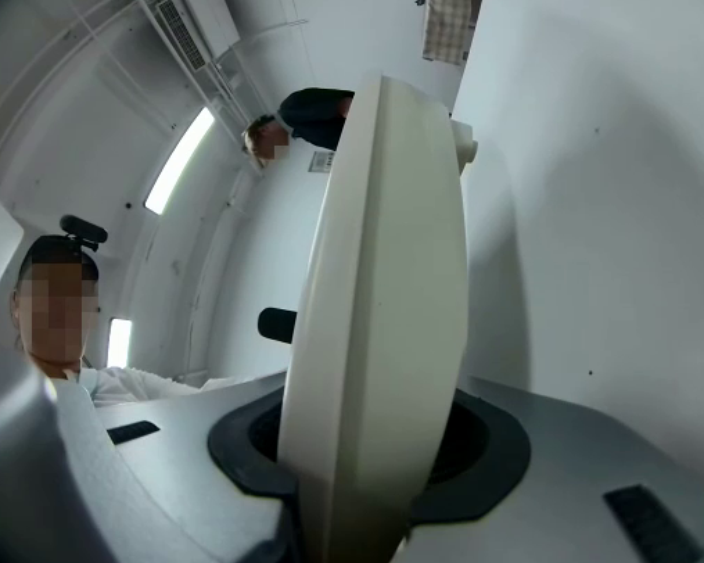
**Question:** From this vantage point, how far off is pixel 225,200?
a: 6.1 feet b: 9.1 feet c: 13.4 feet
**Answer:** b: 9.1 feet

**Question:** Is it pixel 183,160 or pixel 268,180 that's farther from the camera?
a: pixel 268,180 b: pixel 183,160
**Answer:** a: pixel 268,180

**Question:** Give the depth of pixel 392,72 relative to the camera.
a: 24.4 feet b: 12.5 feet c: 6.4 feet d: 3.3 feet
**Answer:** c: 6.4 feet

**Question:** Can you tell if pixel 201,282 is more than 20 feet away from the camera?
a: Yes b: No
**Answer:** b: No

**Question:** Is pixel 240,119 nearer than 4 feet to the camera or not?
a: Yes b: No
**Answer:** b: No

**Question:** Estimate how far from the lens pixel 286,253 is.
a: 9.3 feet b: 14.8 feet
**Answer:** a: 9.3 feet

